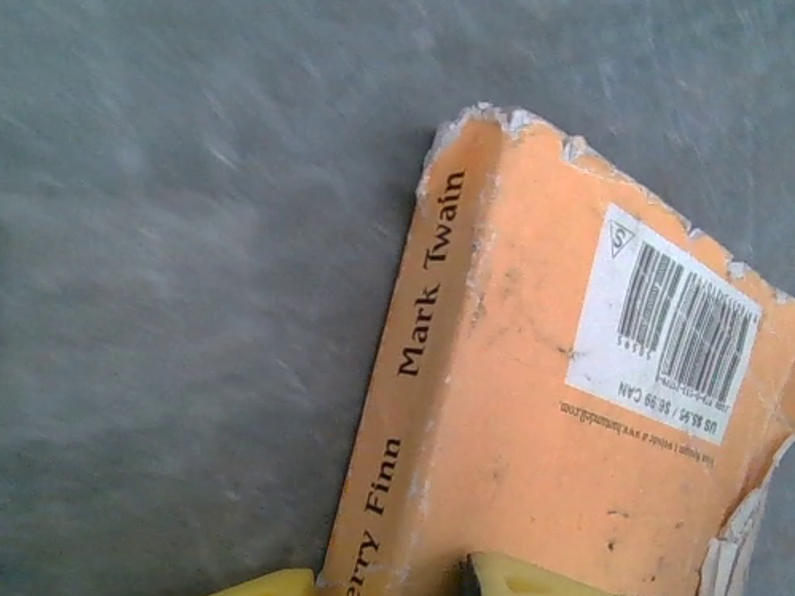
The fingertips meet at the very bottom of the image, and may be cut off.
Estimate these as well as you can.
Compared with the jaws, the book located at (563, 416) is off to the right.
The camera is separated from the book located at (563, 416) by 10 cm.
